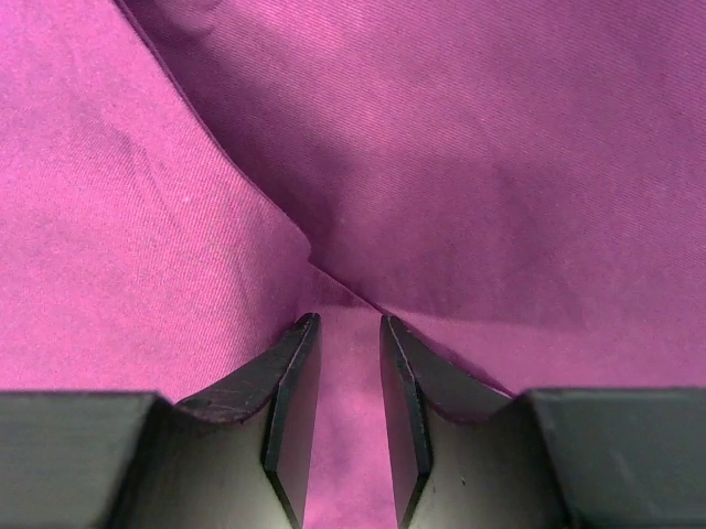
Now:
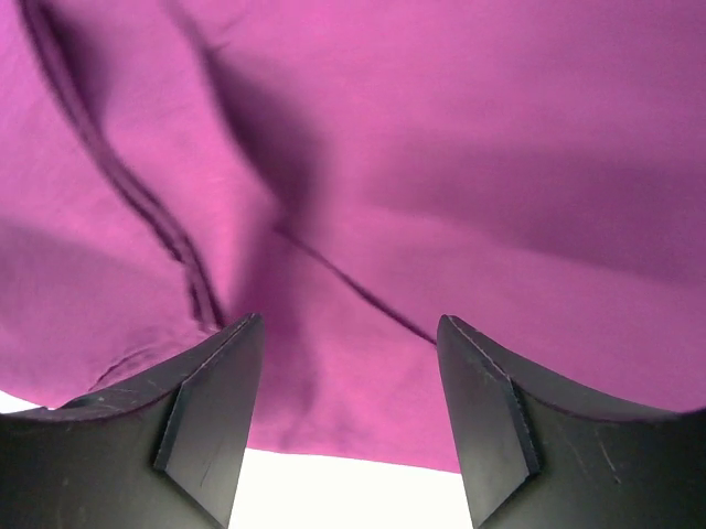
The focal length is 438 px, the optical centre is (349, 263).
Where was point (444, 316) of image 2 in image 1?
on the gripper
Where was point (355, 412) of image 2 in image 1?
hidden
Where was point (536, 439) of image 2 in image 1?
on the gripper
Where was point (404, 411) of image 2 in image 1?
hidden
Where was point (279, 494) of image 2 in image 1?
out of view
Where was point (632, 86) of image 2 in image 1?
out of view
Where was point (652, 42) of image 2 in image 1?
out of view
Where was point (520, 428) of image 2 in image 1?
on the gripper
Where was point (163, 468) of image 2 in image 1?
on the gripper
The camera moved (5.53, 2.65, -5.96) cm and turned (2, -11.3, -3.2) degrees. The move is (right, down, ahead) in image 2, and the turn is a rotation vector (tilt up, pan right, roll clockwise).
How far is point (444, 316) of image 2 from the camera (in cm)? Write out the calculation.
Match in image 1: it moves with the camera, so can't triangulate
Depth ~ 14.5 cm
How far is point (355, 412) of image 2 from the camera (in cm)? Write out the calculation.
Match in image 1: hidden, so can't triangulate
Depth ~ 25.6 cm
